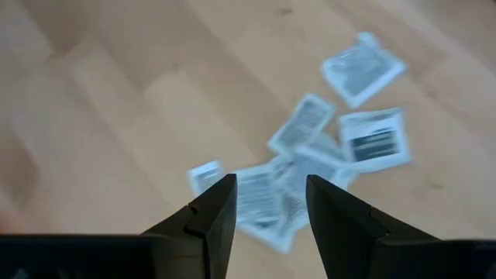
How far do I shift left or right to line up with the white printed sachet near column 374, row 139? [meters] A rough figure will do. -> 0.09 meters to the right
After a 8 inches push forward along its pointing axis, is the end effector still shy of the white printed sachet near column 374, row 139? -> no
